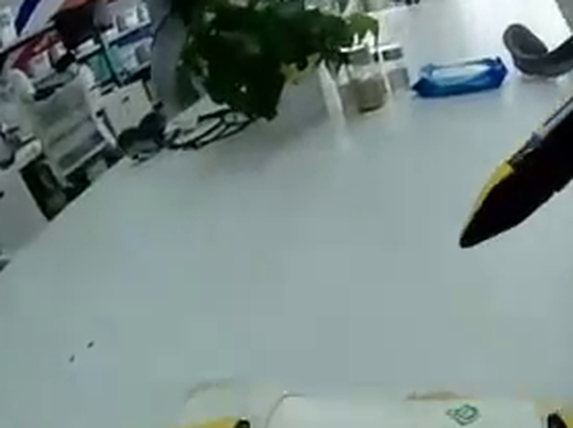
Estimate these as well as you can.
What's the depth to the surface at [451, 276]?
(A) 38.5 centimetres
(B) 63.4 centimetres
(A)

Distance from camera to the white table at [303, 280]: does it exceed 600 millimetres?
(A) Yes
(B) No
(B)

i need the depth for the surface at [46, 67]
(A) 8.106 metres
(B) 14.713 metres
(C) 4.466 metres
(C)

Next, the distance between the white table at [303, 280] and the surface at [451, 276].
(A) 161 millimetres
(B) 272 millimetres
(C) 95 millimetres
(A)

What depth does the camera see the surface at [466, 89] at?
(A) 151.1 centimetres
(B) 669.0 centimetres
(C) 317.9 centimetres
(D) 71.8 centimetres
(D)

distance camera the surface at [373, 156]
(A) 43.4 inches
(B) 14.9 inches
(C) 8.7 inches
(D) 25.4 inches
(D)

